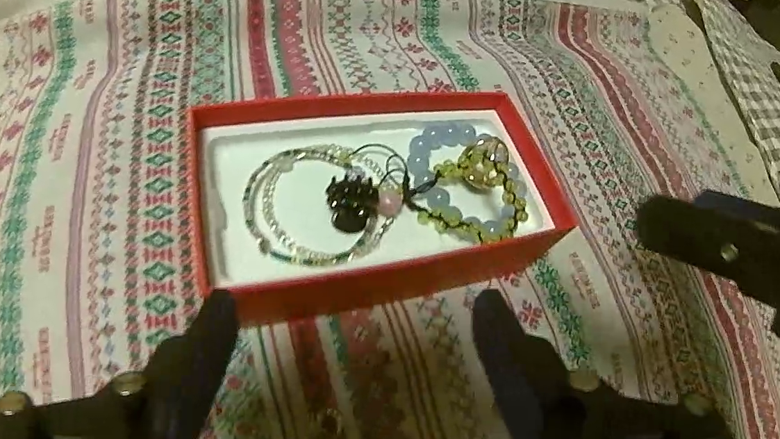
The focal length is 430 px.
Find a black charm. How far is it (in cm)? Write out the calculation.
Pixel: (353, 196)
Opposite edges: (352, 171), (352, 233)
Apparent span = 233 − 171 = 62 px
Physical span ≈ 2.8 cm
Depth = focal length × physical span ÷ apparent span = 430 × 2.8 ÷ 62 = 19.4 cm
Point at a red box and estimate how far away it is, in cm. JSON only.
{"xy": [329, 293], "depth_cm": 17.4}
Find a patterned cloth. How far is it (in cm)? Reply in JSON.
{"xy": [36, 262], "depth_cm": 18.2}
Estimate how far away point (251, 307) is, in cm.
16.6
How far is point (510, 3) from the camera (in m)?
0.36
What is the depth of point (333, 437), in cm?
17.0
